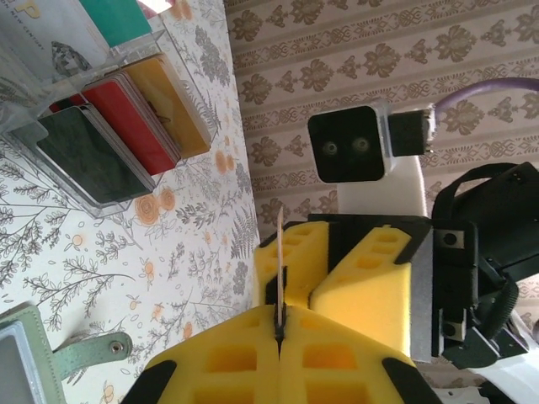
Q1. What is the rack located at (110, 126)'s position relative to the fingertips, in the tool frame (inches)?
A1. Left 4.8 inches; up 0.7 inches; forward 6.8 inches.

